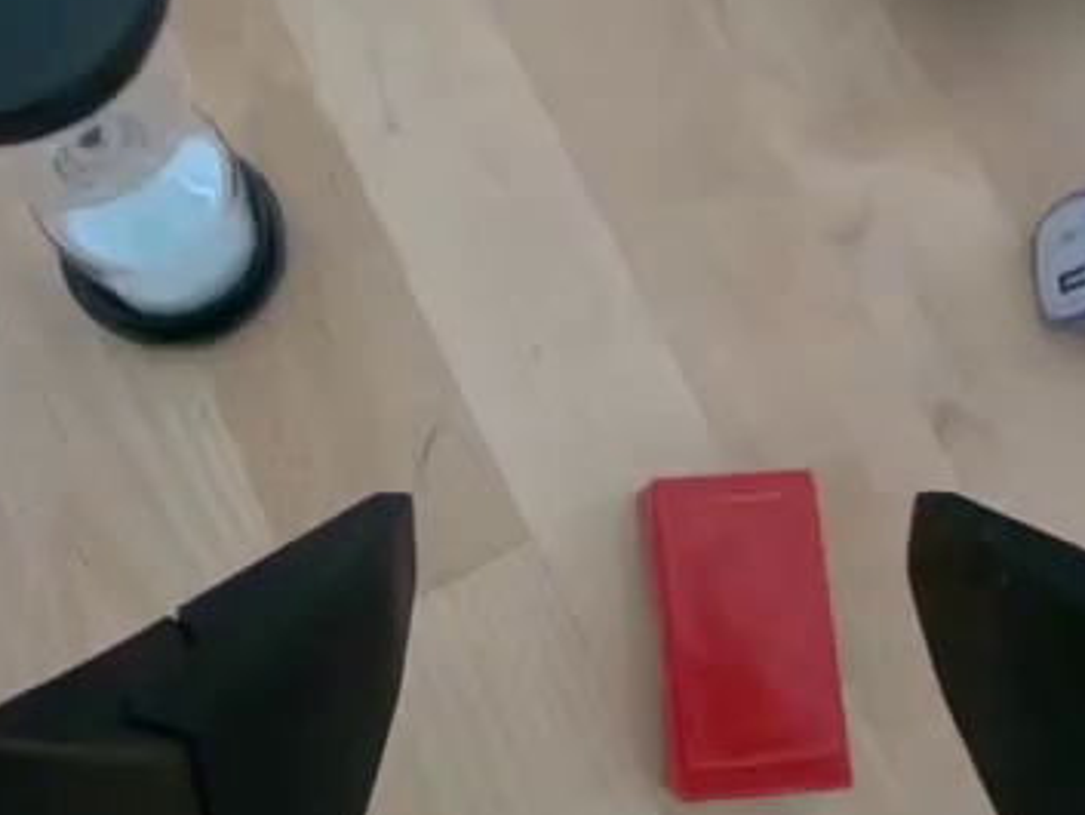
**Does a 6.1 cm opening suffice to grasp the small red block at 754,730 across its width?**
yes

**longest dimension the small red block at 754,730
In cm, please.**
~5.9 cm

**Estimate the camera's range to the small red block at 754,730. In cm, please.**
~18.7 cm

